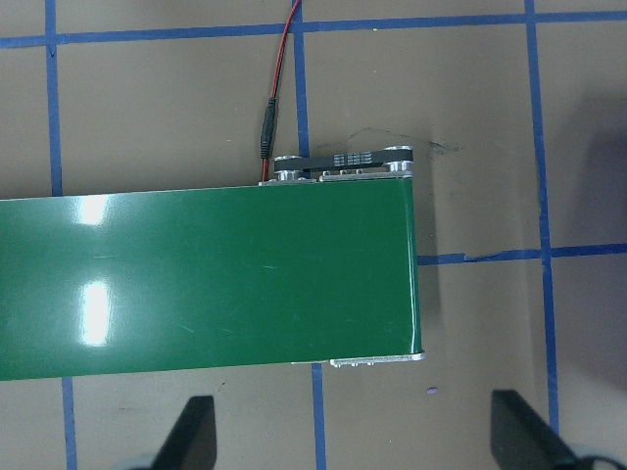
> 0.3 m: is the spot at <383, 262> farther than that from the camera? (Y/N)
Y
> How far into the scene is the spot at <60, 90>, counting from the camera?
Roughly 0.439 m from the viewpoint.
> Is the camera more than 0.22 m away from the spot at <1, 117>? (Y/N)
Y
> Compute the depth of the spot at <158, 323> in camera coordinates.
0.378 m from the camera.
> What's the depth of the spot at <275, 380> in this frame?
Looks like 0.448 m.
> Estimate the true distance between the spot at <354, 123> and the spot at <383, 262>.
About 0.151 m.
